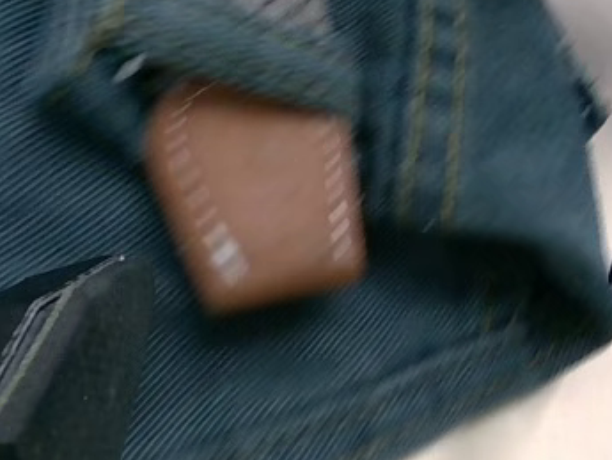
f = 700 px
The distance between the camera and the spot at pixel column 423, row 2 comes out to 0.150 m.
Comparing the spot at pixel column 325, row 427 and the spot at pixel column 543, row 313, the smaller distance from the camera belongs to the spot at pixel column 325, row 427.
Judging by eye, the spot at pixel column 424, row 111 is 0.143 m from the camera.
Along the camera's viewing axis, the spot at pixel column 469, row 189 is 0.143 m out.
